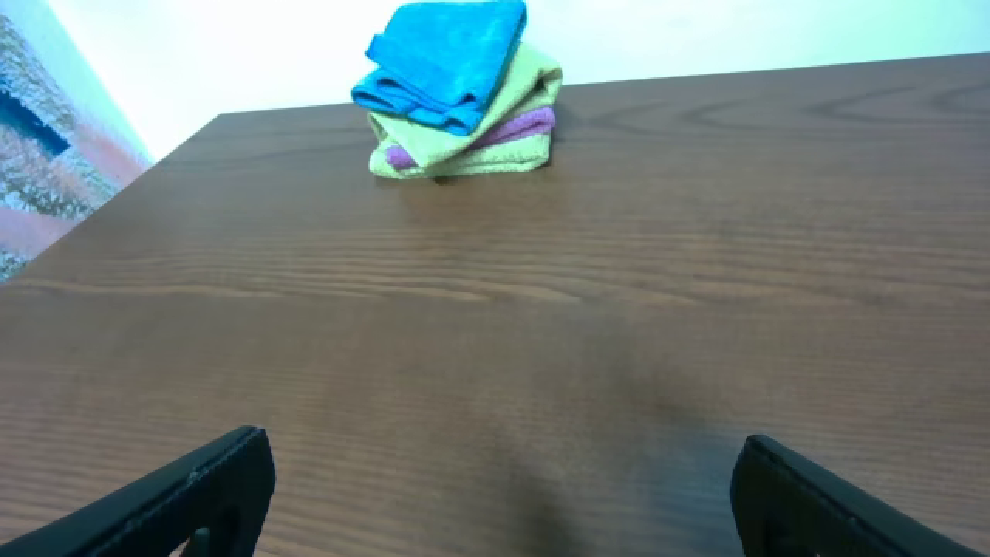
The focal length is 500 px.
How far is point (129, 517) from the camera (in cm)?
6.1
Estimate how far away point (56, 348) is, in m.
0.37
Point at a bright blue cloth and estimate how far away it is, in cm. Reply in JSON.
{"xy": [441, 51], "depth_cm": 42.9}
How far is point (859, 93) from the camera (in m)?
0.46
